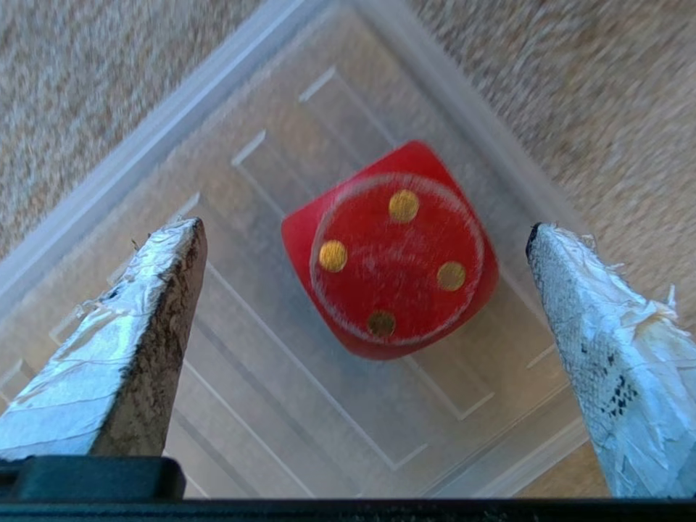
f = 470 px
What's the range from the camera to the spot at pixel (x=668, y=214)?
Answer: 7.1 inches
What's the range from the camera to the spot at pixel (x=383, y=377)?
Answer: 7.2 inches
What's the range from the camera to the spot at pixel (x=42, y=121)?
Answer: 6.8 inches
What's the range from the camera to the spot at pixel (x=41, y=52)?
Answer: 6.7 inches
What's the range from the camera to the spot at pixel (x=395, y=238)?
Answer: 4.6 inches
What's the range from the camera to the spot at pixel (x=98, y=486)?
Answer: 2.4 inches
